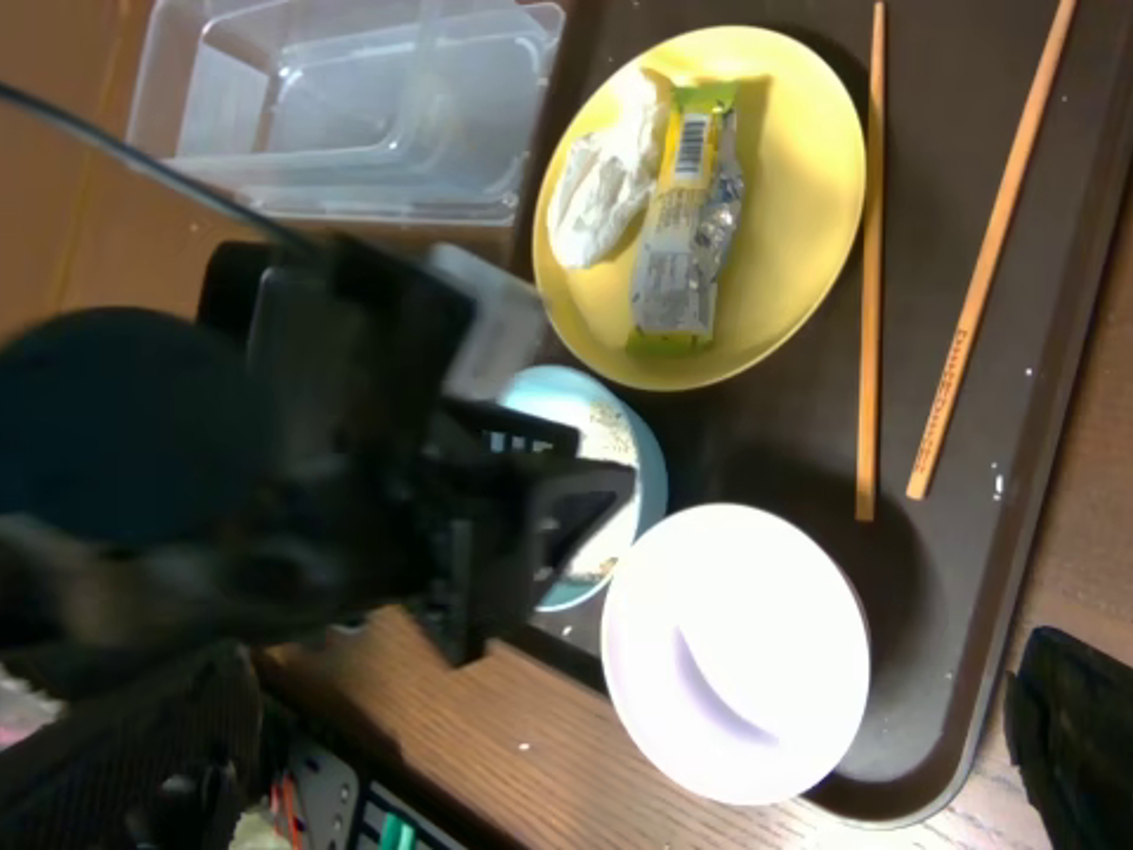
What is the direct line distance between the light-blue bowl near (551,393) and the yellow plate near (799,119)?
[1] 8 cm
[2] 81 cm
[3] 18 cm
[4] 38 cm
[3] 18 cm
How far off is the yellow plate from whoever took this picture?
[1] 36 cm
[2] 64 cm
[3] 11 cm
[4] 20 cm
[1] 36 cm
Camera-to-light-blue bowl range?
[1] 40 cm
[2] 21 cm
[1] 40 cm
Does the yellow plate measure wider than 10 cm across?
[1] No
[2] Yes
[2] Yes
